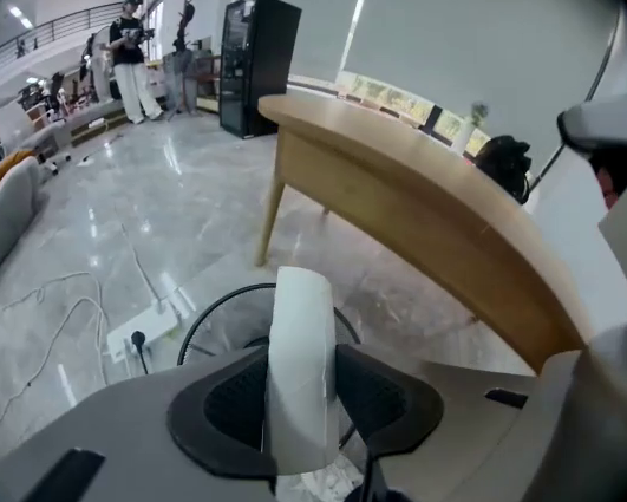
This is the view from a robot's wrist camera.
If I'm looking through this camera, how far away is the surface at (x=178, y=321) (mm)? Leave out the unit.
390
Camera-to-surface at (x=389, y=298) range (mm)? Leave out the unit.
605
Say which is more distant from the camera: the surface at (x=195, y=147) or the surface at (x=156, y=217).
surface at (x=195, y=147)
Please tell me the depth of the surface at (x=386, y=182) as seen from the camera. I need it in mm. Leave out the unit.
212
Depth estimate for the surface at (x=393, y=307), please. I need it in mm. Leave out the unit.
584
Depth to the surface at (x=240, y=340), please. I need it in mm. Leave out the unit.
415
